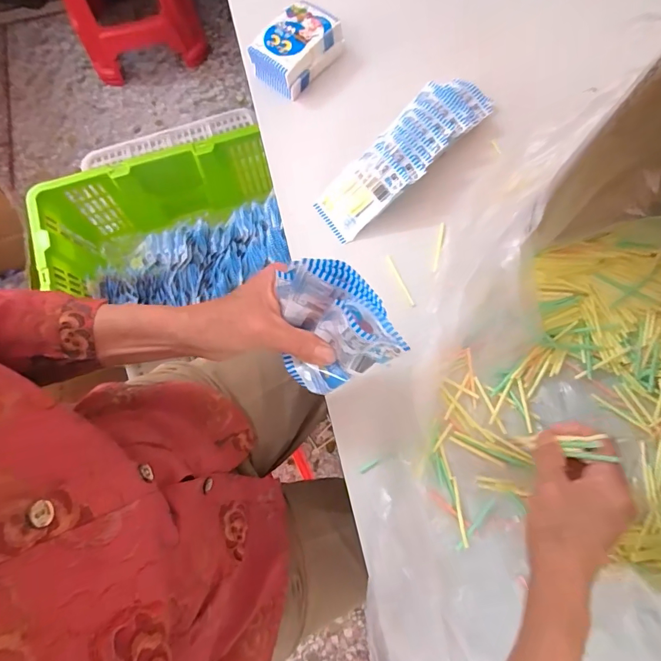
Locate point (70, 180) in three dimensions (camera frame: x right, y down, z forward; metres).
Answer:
(-0.456, -0.264, 0.730)

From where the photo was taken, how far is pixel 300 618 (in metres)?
0.475

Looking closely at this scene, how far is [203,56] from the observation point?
1.357 metres

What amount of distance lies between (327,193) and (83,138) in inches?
48.17

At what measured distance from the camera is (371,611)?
373 mm

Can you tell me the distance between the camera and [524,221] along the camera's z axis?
0.382 metres

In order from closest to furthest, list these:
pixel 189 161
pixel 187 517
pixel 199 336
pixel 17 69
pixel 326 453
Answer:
pixel 199 336 → pixel 187 517 → pixel 189 161 → pixel 326 453 → pixel 17 69

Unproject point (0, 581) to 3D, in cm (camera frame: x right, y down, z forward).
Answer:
(-15.7, 11.9, 19.7)

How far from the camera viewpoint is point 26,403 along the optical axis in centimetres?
26.1

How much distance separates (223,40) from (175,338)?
1.509 metres

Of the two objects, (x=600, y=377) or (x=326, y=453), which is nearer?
(x=600, y=377)

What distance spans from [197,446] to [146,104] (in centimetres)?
134.0

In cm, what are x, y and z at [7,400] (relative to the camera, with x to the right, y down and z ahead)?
(-19.6, 4.3, 25.3)

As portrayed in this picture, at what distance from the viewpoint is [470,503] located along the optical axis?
40.6 centimetres

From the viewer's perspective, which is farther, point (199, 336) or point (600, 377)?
point (600, 377)

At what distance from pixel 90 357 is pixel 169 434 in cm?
11.1

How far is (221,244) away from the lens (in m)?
0.795

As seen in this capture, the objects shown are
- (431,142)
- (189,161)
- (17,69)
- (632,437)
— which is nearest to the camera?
(632,437)

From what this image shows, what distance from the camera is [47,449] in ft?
0.840

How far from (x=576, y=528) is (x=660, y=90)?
1.017 feet

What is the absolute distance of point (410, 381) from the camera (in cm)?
42.6

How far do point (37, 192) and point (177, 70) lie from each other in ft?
2.982

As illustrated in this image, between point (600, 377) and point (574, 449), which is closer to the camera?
point (574, 449)
